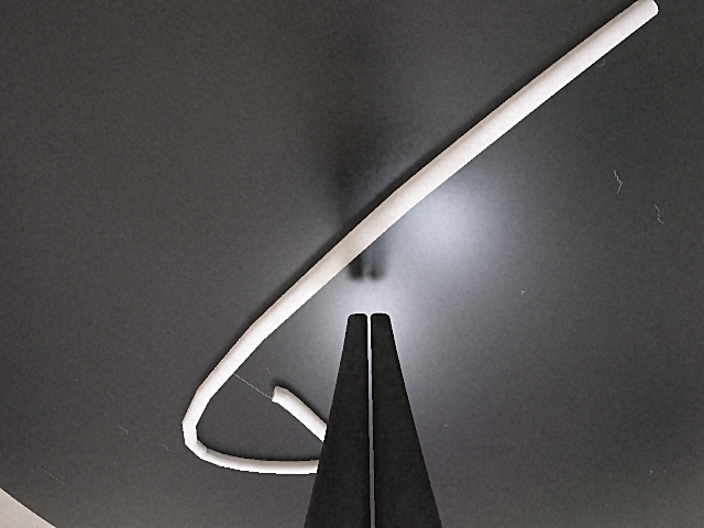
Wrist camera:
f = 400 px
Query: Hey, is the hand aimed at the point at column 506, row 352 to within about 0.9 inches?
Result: no
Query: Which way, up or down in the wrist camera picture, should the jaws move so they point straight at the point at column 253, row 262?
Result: up
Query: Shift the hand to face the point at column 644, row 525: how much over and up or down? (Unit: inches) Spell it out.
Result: eleven inches to the right / twelve inches down
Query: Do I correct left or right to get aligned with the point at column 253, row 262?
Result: left
